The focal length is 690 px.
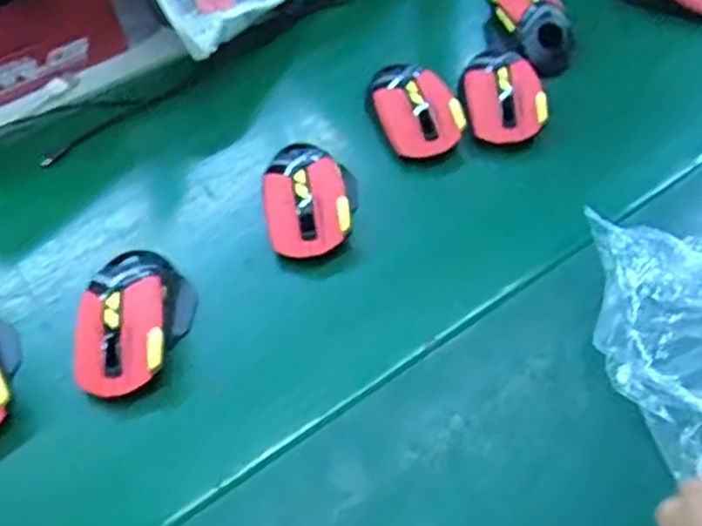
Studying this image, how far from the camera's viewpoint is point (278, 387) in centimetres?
47.9

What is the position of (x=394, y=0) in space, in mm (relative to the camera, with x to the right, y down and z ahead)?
(55, -329, 868)

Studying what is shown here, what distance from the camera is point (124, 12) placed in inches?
27.64

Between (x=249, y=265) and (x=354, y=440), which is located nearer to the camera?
(x=354, y=440)

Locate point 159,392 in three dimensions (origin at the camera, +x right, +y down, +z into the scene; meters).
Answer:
(-0.126, 0.085, 0.457)

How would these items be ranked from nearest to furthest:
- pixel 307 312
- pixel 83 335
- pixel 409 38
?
pixel 83 335 < pixel 307 312 < pixel 409 38

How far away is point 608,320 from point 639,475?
0.309ft

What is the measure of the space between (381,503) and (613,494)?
138 mm

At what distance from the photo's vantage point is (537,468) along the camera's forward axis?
425 mm

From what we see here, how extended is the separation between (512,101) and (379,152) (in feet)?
0.394

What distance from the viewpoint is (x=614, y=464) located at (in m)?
0.418

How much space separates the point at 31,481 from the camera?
1.442 feet

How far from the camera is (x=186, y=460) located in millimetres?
442

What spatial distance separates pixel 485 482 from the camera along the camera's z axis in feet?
1.387

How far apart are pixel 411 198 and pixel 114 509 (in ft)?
1.056

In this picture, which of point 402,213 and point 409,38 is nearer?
point 402,213

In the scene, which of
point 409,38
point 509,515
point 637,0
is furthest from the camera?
point 409,38

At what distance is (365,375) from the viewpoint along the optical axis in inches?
19.31

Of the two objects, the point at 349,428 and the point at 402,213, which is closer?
the point at 349,428

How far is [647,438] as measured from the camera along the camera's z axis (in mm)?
415

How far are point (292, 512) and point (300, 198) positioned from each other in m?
0.224

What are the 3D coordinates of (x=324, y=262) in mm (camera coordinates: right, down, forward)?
(-20, 0, 516)

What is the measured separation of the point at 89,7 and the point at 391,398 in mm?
477
